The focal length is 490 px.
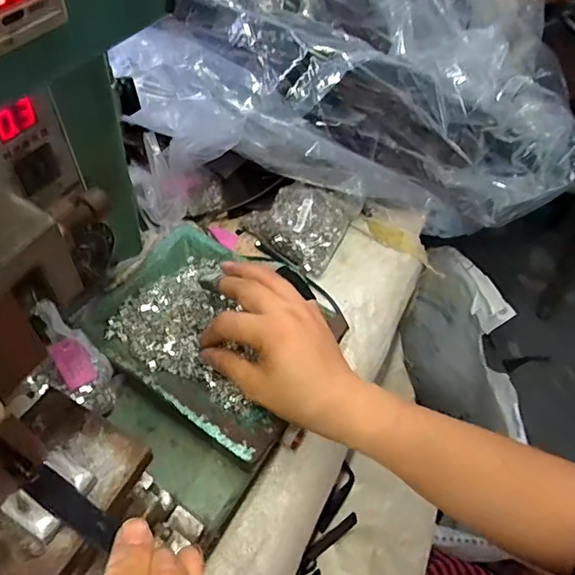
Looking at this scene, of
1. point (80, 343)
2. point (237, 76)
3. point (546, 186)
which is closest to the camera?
point (80, 343)

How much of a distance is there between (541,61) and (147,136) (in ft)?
6.833

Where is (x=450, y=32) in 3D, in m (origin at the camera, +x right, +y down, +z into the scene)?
(0.269, -0.422, 0.796)

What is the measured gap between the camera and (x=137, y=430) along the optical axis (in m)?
0.411

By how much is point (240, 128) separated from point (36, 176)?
27.7 centimetres

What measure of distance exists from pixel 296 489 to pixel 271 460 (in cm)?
3.2

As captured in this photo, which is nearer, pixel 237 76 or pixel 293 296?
pixel 293 296

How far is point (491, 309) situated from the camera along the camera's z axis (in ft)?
2.852

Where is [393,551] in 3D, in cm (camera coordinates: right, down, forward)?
(11.0, 27.4, 53.3)

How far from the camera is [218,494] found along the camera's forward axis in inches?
15.28

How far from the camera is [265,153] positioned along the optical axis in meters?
0.585

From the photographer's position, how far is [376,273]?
1.975 feet

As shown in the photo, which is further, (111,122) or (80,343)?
(80,343)

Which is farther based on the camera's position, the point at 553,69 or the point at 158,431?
the point at 553,69

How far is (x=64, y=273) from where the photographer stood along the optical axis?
0.184m

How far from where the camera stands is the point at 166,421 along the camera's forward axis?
0.416 meters

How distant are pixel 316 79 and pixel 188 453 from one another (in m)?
0.397

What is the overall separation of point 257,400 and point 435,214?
0.435 metres

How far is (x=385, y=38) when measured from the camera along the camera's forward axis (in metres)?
0.668

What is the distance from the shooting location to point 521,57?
2.028 metres

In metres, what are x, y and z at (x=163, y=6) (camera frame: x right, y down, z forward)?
(-0.066, -0.149, 0.246)

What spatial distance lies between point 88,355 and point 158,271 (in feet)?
0.385

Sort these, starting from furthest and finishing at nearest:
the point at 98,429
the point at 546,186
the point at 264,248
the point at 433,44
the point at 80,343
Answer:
1. the point at 546,186
2. the point at 433,44
3. the point at 264,248
4. the point at 80,343
5. the point at 98,429
